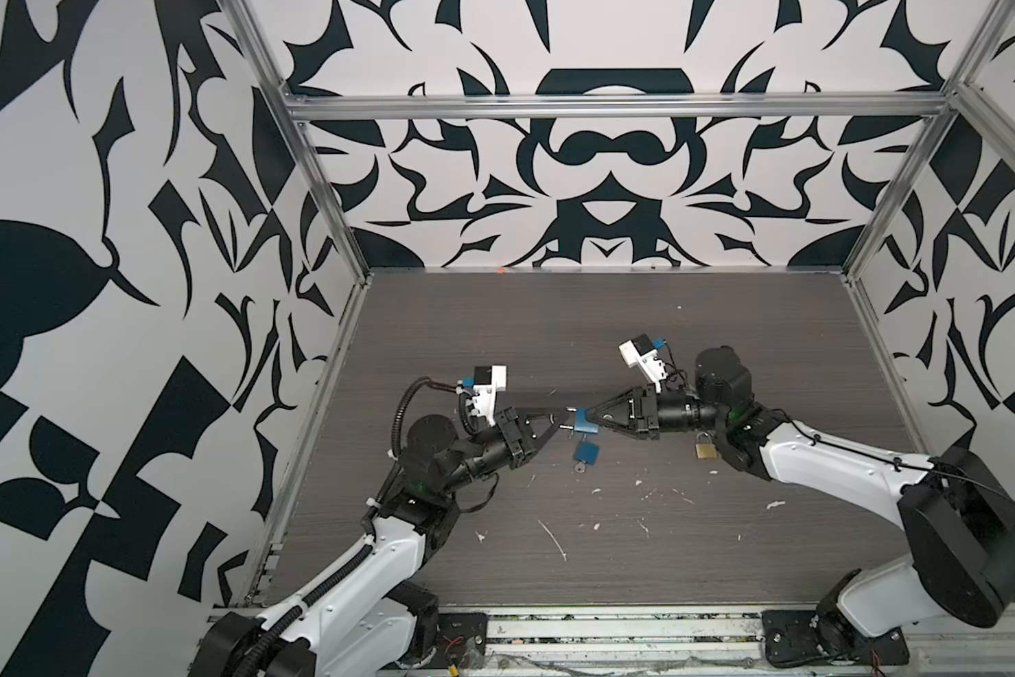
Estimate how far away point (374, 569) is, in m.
0.53
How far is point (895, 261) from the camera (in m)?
1.14
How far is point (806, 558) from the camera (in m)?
0.84
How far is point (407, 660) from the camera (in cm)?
69.5
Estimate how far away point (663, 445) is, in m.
0.96
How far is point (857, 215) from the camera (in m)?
1.17
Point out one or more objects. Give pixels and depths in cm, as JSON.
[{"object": "aluminium base rail", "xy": [519, 641], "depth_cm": 76.6}]
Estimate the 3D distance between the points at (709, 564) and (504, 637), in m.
0.33
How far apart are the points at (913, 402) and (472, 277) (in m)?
1.00
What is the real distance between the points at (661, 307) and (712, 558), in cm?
54.1
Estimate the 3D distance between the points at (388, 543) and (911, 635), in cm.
75.7
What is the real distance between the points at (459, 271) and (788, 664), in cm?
100.0
